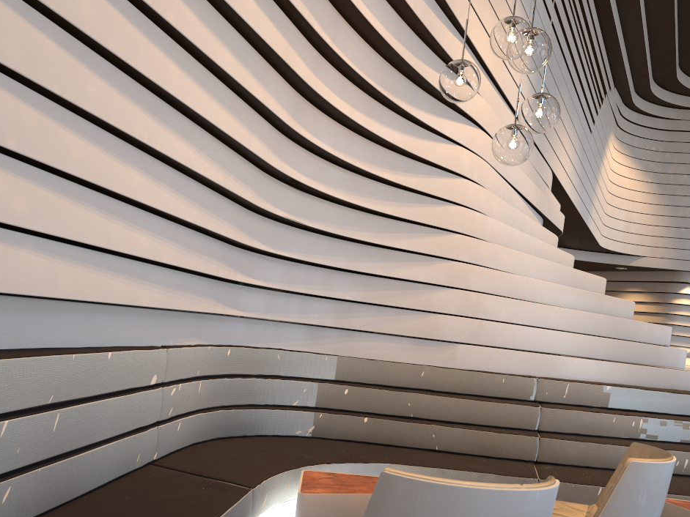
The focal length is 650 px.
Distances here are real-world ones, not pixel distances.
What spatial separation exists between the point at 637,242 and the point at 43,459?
11.1m

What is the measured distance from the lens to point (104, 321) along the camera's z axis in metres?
2.44

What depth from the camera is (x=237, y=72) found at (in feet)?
8.37

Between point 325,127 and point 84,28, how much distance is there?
169 cm

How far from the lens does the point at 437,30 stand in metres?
3.68

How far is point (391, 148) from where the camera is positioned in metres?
3.90

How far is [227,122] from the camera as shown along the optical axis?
103 inches

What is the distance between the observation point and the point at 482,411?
4168mm

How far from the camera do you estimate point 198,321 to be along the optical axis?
331cm

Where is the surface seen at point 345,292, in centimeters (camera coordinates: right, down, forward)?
(0, 21, 403)

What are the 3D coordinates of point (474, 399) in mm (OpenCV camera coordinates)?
(853, 924, 4186)

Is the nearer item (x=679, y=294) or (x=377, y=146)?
(x=377, y=146)

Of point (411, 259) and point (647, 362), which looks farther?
point (647, 362)

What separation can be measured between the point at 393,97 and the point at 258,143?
1036 mm

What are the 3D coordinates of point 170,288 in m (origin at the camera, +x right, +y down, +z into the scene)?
(-0.74, 0.13, 2.74)

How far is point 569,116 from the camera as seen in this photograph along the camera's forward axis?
714 centimetres

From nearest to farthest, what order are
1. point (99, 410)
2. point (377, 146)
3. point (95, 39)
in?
point (95, 39) < point (99, 410) < point (377, 146)

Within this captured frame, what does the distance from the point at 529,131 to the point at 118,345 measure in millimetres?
1872

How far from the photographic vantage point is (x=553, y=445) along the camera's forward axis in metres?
4.08

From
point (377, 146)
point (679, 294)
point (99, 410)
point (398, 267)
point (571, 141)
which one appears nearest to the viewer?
point (99, 410)

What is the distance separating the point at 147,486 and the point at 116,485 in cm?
12

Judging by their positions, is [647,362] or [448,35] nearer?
[448,35]

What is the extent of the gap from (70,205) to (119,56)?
458 millimetres
